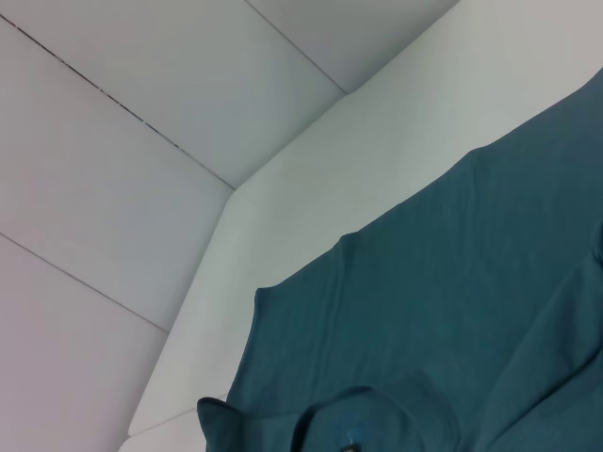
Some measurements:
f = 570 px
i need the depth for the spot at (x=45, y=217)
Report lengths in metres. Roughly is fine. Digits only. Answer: 0.99
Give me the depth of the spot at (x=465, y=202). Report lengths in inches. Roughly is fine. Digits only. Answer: 22
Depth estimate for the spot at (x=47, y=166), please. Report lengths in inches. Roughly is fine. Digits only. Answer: 40
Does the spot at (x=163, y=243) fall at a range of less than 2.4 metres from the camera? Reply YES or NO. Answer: YES
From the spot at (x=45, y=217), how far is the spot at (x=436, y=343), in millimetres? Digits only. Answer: 774
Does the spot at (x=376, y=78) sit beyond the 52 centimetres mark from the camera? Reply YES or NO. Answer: YES
